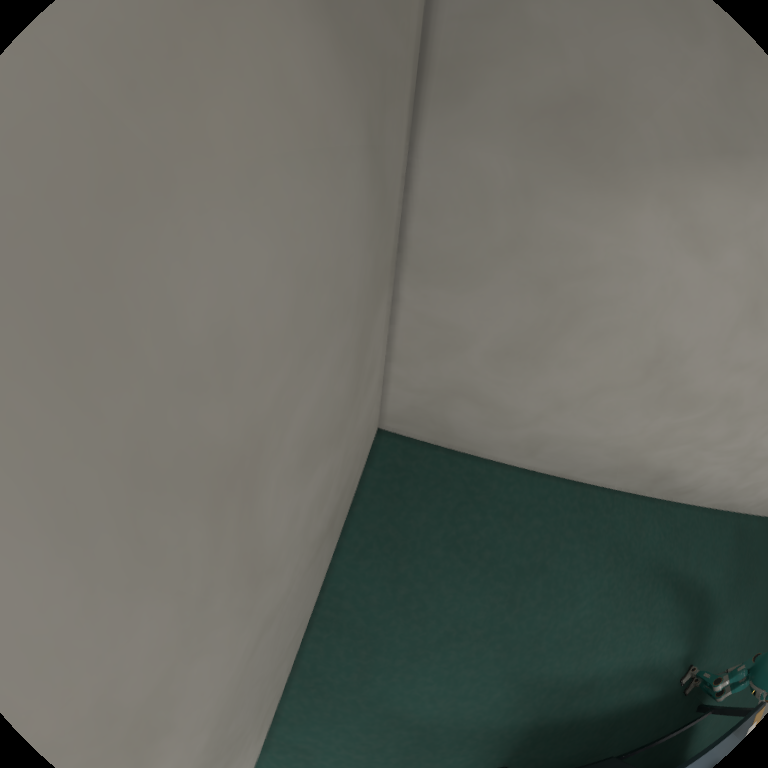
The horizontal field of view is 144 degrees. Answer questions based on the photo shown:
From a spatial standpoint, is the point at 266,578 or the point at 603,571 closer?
the point at 266,578

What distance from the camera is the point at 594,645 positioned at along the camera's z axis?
110.7 cm

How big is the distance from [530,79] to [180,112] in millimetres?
701

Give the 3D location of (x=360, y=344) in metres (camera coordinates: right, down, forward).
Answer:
(-0.060, -0.100, 0.767)

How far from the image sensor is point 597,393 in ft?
3.48

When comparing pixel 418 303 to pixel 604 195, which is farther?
pixel 418 303

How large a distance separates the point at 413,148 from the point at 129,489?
0.82 metres

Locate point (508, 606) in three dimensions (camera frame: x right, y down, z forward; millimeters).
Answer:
(718, 1283, 1327)

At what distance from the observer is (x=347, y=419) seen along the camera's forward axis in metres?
0.88

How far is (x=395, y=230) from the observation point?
0.76m

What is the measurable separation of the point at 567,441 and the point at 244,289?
65.27 inches

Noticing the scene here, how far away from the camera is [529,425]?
4.595 feet

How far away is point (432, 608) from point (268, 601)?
1.22m

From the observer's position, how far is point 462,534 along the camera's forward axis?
1.57 meters

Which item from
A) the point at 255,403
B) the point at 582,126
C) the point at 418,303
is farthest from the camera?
the point at 418,303

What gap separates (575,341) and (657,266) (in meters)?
0.40

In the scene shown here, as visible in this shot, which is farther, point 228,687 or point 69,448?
point 228,687

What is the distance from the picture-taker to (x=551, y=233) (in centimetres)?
65.5

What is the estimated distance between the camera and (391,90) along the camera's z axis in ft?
1.16

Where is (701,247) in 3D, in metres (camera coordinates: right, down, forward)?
(0.880, -0.378, 0.447)

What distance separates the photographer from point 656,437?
3.703 ft

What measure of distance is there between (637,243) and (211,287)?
939 millimetres

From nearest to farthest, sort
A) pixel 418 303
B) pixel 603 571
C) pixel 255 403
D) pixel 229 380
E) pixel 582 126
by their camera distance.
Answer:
pixel 229 380 < pixel 255 403 < pixel 582 126 < pixel 418 303 < pixel 603 571
